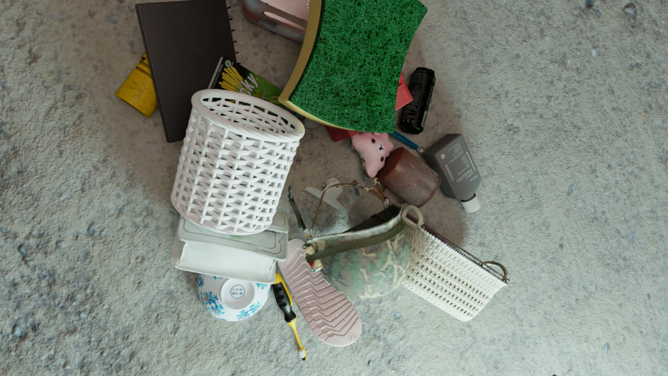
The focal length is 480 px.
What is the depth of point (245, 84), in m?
0.89
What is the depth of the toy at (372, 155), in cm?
99.9
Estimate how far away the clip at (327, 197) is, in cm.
98.5
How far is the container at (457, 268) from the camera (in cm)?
98.6
